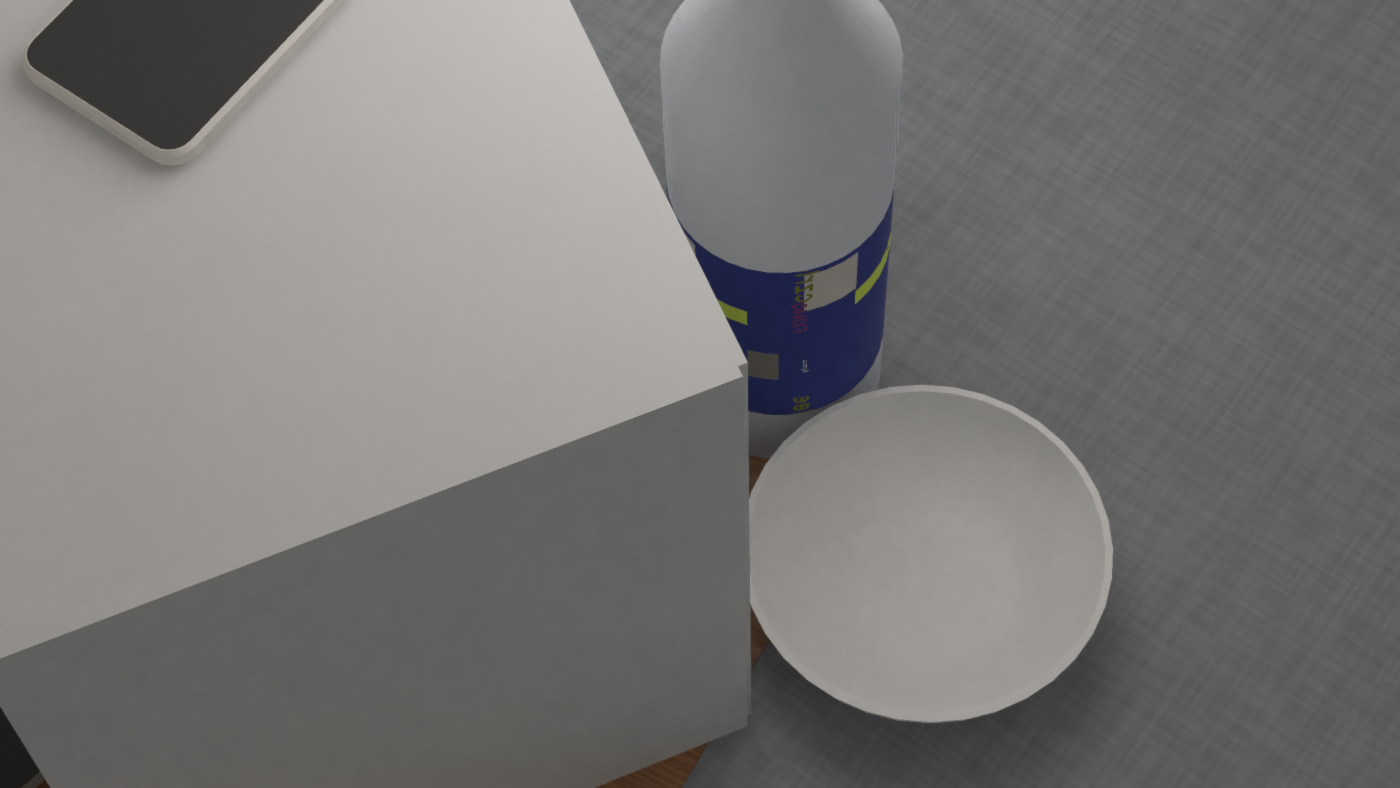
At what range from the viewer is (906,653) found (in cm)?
117.5

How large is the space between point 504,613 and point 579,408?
11.1cm

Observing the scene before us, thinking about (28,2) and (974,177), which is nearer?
(28,2)

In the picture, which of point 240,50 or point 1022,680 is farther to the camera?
point 1022,680

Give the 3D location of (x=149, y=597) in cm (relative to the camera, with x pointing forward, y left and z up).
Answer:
(87.3, 16.7, -6.2)

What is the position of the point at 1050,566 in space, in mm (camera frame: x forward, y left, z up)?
(1183, -144, -71)

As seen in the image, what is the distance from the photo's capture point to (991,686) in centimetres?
115.6

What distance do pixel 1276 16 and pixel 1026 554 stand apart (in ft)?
1.006

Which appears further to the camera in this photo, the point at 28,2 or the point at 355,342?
the point at 28,2

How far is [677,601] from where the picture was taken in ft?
3.386

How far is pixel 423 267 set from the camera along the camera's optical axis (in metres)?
0.927

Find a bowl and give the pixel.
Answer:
(927, 553)

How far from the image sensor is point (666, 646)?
1063 mm

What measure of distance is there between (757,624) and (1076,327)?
0.198 metres

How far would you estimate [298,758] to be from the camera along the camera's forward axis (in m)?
1.014

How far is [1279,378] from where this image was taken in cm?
123.8

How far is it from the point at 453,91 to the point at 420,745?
247mm

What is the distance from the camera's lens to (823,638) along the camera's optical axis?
3.849ft
